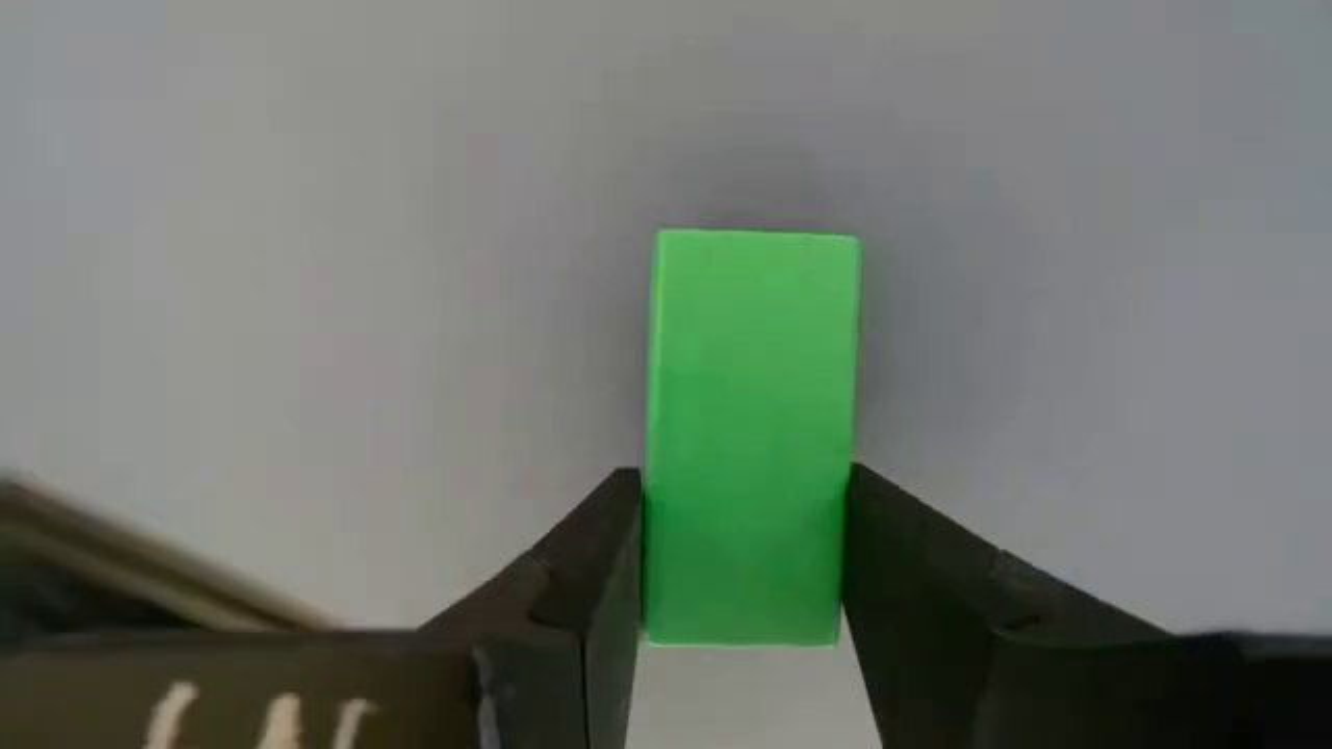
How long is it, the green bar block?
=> 6.1 cm.
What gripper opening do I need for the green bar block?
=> 3.0 cm.
